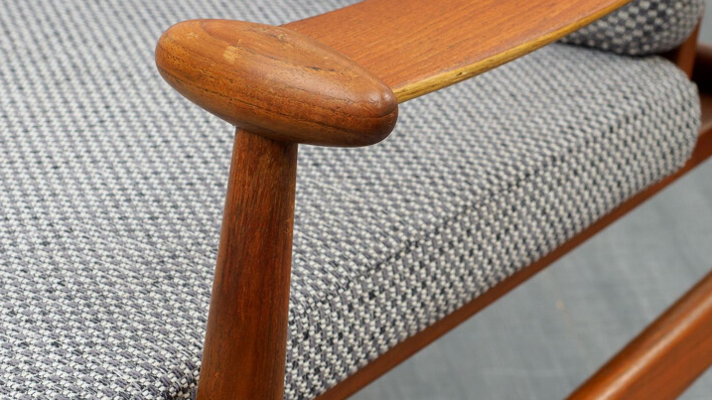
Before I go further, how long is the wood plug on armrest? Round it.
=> 12 centimetres
